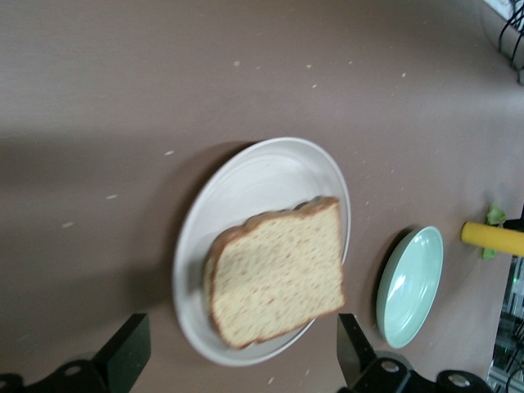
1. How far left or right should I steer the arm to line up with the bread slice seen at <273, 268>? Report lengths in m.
Right 0.018 m.
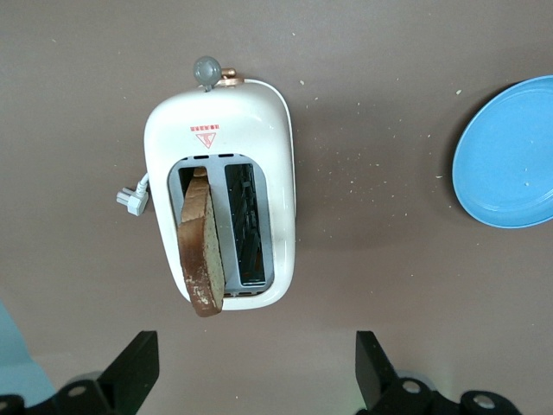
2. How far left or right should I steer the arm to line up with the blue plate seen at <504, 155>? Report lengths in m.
Right 0.309 m.
